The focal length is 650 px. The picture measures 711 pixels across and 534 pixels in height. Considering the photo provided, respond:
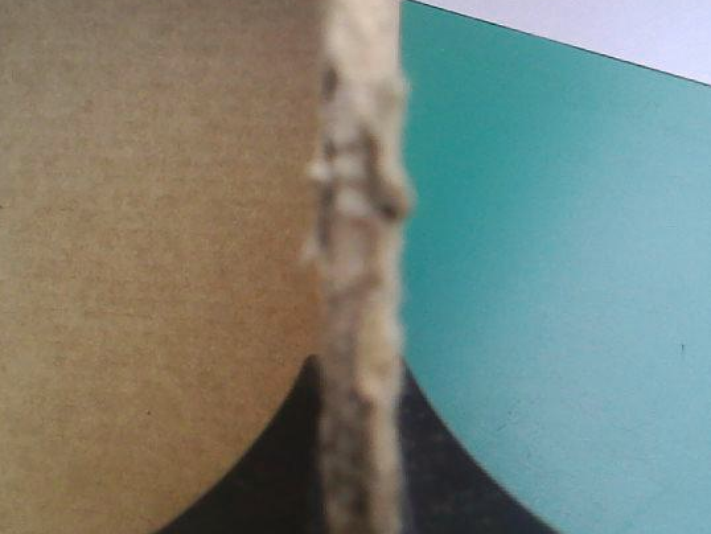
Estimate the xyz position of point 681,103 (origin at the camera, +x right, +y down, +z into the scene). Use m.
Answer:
(0.252, -0.127, 0.507)

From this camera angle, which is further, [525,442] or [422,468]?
[525,442]

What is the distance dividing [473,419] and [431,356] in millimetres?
51

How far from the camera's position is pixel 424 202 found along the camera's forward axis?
51.3 centimetres

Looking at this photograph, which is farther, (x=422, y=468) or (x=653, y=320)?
(x=653, y=320)

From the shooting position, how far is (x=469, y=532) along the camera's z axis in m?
0.069

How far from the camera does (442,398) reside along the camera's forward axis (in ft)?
1.449

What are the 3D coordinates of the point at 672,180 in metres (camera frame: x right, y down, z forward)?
(0.230, -0.063, 0.479)

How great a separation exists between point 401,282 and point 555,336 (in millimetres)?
114

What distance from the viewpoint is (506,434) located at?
42.3 centimetres

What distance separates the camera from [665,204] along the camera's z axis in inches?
18.55

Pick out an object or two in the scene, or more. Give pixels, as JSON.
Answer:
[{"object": "box", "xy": [126, 208]}]

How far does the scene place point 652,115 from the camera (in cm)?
50.7

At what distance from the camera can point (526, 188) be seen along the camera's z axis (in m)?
0.500

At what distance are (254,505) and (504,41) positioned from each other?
0.567m

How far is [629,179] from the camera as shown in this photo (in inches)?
19.13

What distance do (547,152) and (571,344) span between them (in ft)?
0.519

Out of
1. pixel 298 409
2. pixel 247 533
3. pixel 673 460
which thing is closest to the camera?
pixel 247 533
